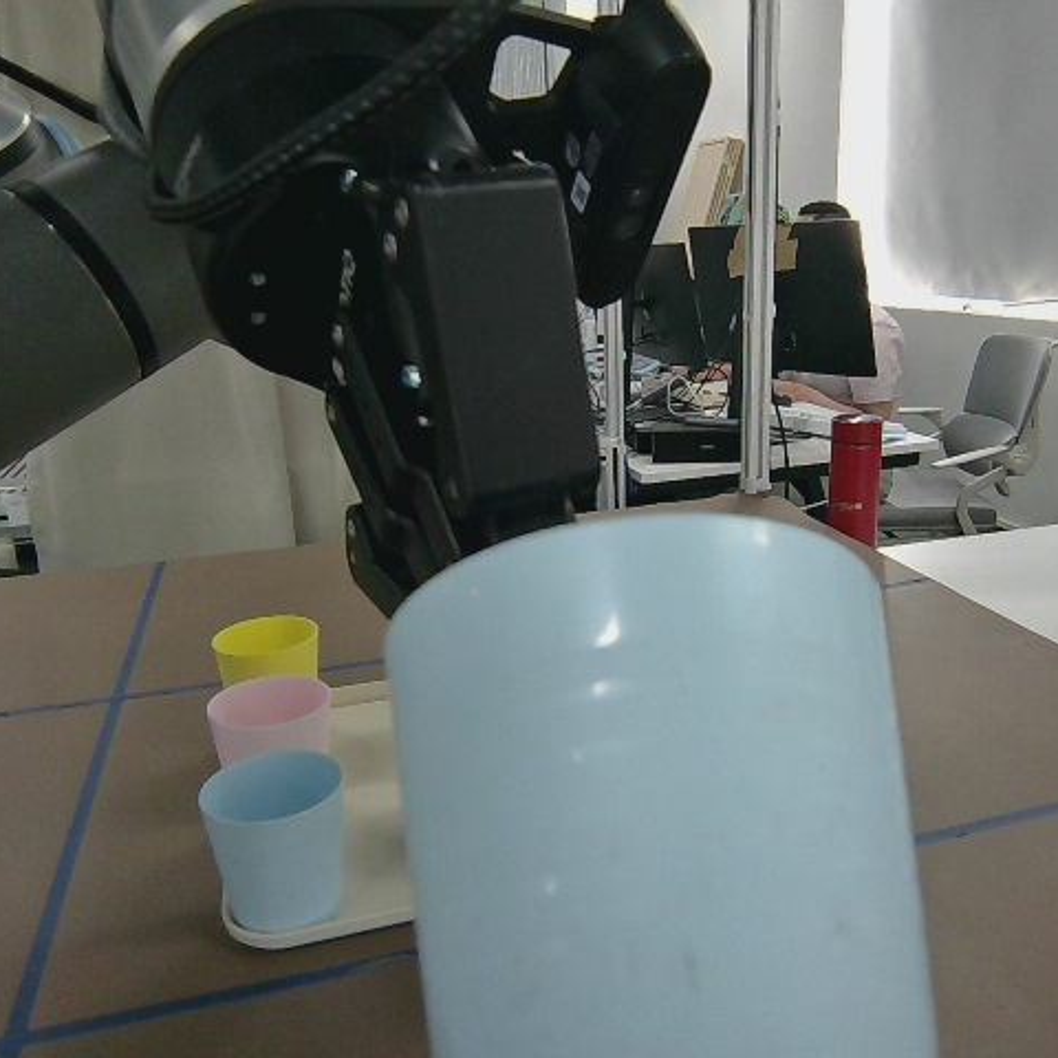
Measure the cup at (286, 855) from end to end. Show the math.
Physical size ≈ 9.7 cm
Endpoints: (262, 756), (305, 927)
Apparent size = √((305 - 262)² + (927 - 756)²) = 176 px
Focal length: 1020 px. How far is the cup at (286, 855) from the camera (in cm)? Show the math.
Depth = focal length · physical size / apparent size = 1020 · 9.7 / 176 = 56.2 cm
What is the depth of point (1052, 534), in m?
1.548
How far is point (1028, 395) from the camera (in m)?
2.834
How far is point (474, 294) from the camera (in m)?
0.212
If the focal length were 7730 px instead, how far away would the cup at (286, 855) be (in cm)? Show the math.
Depth = focal length · physical size / apparent size = 7730 · 9.7 / 176 = 426.0 cm
